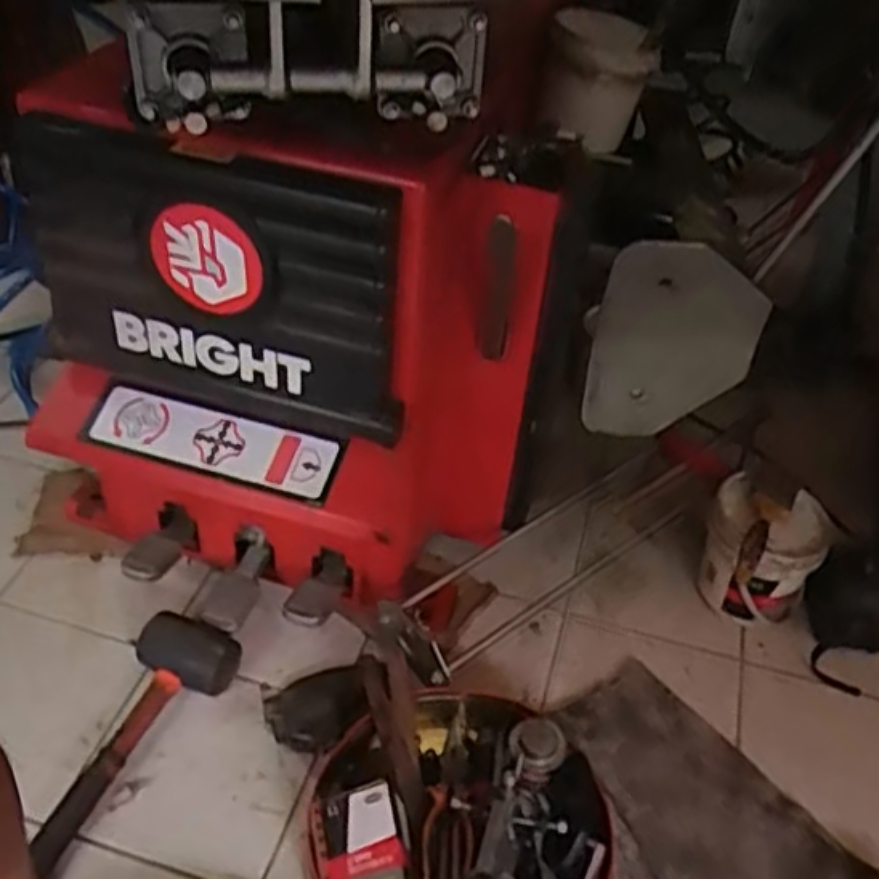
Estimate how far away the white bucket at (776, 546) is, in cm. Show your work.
Edge pixels: (801, 489), (757, 621)
Actual size ≈ 15.7 cm
Size in pixels = √((801 − 757)² + (621 − 489)²) = 139 px
Focal length ≈ 940 px
Depth = focal length × actual size ÷ size in pixels = 940 × 15.7 ÷ 139 = 106.2 cm
